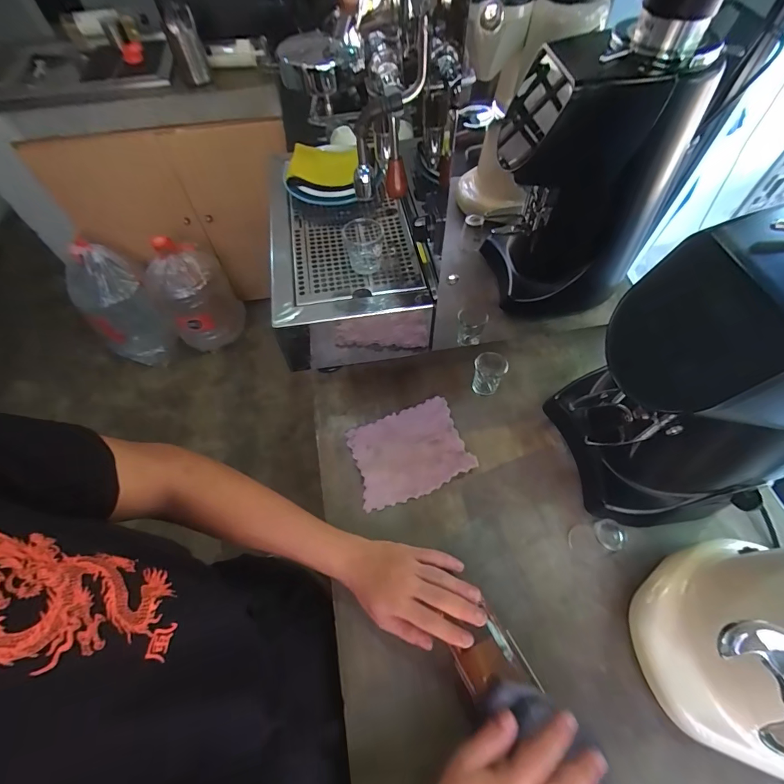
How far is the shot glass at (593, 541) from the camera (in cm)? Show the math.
Edges: (567, 541), (627, 541)
Actual span ≈ 7.2 cm
Span in the image = 627 − 567 = 60 px
Focal length ≈ 380 px
Depth = focal length × actual span / span in the image = 380 × 7.2 / 60 = 45.6 cm
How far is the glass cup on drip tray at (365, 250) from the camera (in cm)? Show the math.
Edges: (362, 217), (362, 275)
Actual span ≈ 7.9 cm
Span in the image = 275 − 217 = 58 px
Depth = focal length × actual span / span in the image = 380 × 7.9 / 58 = 51.8 cm
